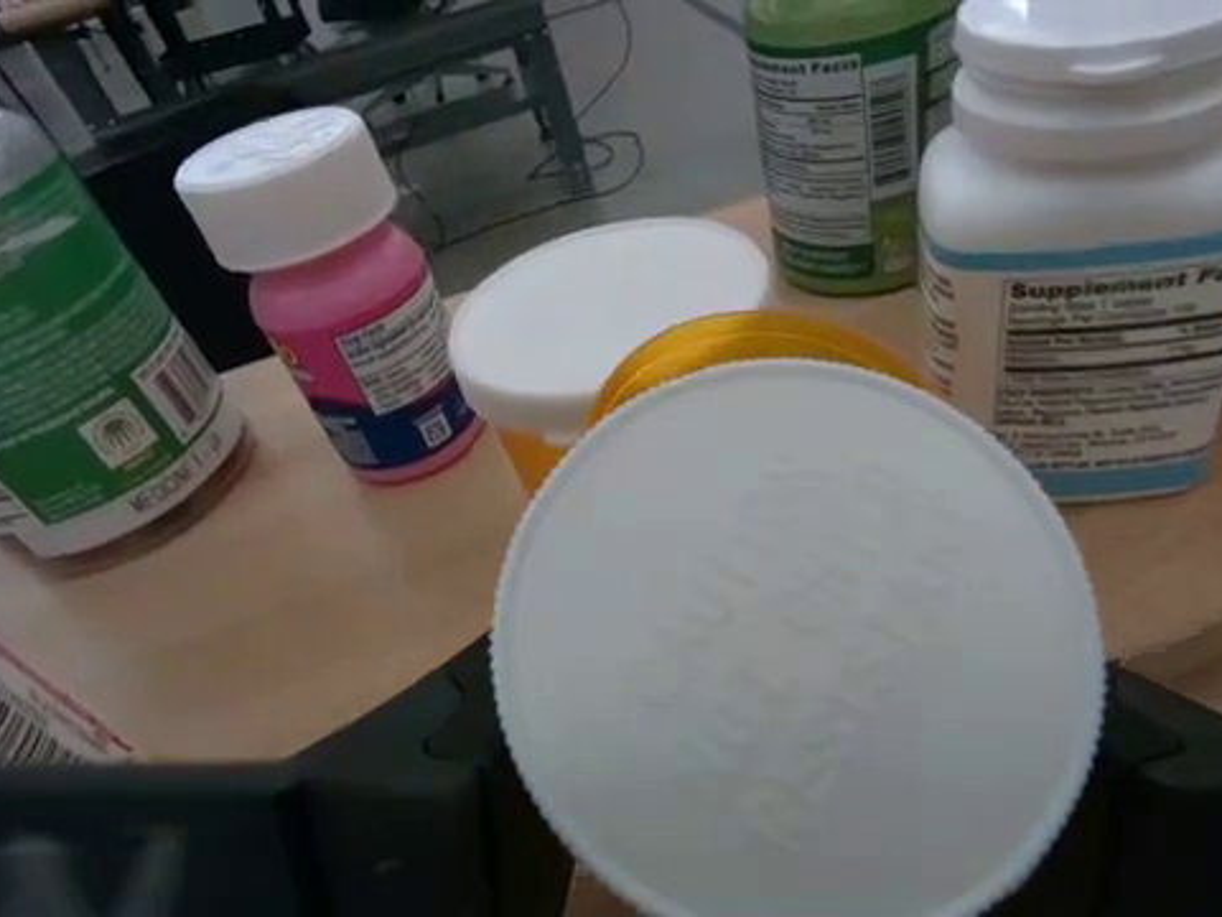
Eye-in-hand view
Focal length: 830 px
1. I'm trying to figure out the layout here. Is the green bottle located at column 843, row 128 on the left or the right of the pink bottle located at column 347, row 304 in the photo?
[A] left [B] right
B
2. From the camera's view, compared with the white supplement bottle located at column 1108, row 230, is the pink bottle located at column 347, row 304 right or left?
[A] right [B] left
B
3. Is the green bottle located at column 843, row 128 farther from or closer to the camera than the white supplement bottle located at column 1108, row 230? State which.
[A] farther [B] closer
A
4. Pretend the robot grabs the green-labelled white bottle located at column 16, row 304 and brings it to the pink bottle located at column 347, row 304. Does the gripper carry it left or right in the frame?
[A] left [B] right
B
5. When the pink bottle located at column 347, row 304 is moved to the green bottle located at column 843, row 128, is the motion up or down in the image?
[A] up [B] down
A
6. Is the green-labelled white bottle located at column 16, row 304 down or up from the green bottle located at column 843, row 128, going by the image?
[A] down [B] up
A
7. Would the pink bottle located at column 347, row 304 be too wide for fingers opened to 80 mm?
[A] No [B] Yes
A
